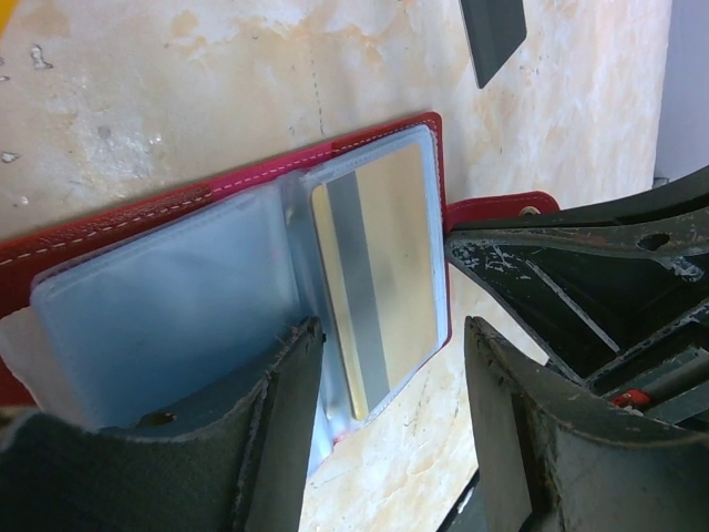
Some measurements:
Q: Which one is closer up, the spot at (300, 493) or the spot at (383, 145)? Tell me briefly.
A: Going with the spot at (300, 493).
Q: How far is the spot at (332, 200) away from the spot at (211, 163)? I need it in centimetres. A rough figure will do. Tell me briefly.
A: Around 3 cm.
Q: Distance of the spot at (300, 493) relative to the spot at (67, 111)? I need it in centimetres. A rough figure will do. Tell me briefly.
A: About 10 cm, straight-line.
